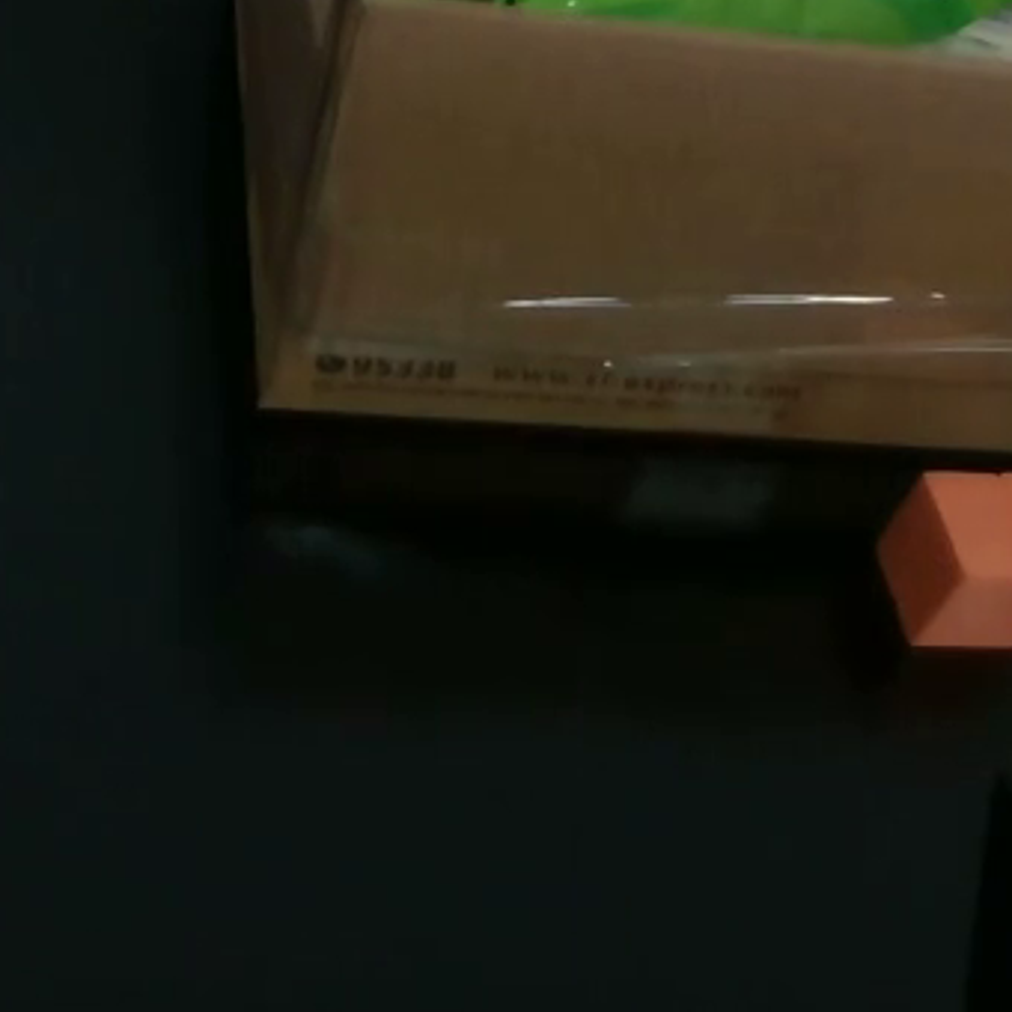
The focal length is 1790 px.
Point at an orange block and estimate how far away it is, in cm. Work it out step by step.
Location: (974, 555)
Edges: (977, 474), (977, 647)
Size in pixels = 647 - 474 = 173 px
Actual size ~ 5.0 cm
Distance = focal length * actual size / size in pixels = 1790 * 5.0 / 173 = 51.7 cm
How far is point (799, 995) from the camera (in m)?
0.440
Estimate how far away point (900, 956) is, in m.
0.454
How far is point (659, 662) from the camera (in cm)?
49.6
